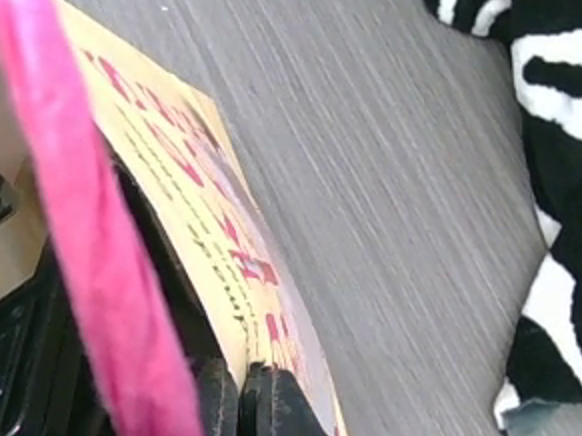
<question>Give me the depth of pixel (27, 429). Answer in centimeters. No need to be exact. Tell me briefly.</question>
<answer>It's 13 cm away.</answer>
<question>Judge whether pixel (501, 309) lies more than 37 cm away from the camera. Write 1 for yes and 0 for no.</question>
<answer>1</answer>
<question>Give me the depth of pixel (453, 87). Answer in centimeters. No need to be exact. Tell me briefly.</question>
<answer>I'd estimate 53 cm.</answer>
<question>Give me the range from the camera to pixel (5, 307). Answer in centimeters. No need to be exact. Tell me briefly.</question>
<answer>It's about 17 cm away.</answer>
